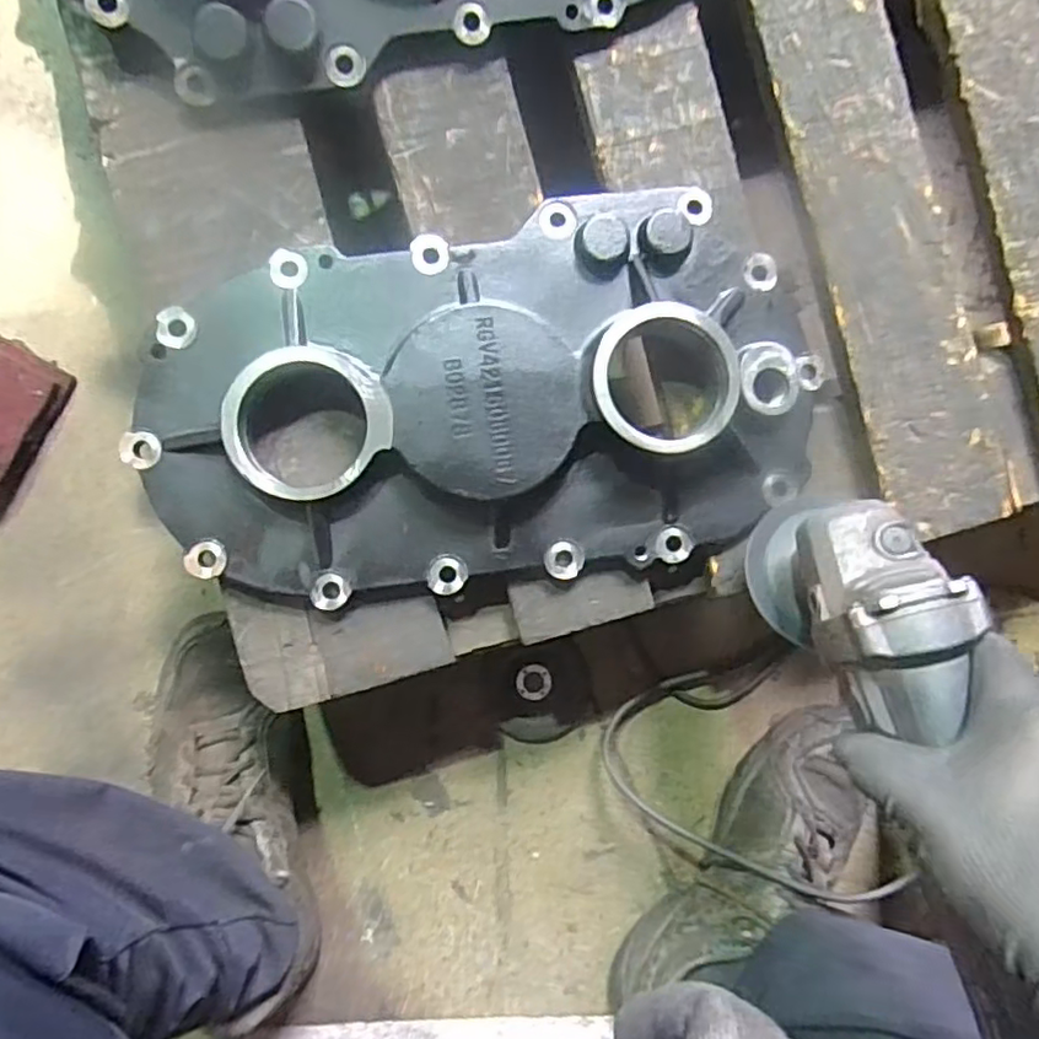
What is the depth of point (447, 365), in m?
0.421
